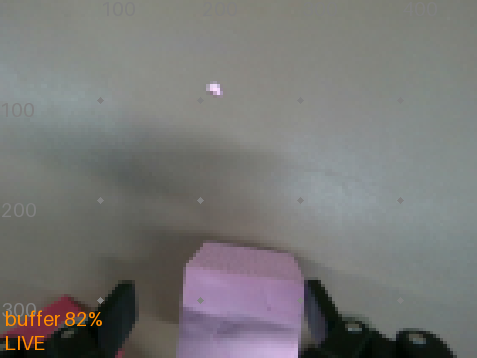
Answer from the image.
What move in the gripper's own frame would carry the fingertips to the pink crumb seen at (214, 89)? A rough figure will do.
0.01 m left / 0.12 m up / 0.05 m forward
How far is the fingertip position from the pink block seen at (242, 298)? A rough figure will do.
~0.03 m
